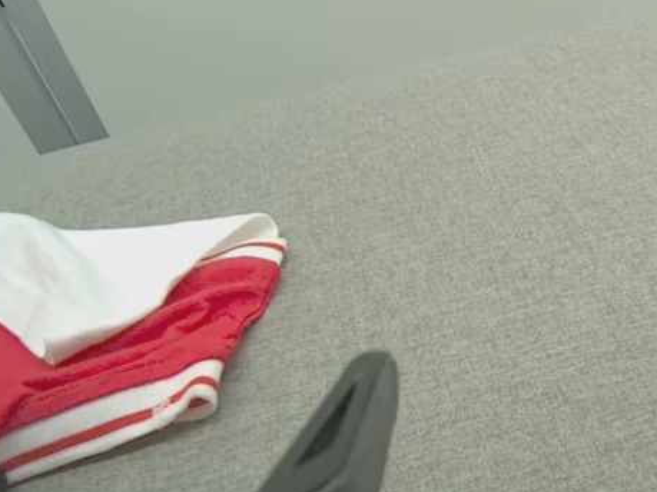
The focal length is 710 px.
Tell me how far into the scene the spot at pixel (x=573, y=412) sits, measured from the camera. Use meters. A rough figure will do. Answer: 0.19 meters
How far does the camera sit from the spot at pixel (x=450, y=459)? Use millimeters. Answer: 194 millimeters
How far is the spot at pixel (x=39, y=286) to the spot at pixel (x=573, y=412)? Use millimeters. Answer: 196 millimeters
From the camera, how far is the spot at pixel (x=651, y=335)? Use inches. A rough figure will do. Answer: 8 inches
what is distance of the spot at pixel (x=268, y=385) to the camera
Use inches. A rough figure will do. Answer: 9 inches
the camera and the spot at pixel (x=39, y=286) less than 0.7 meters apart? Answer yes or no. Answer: Yes
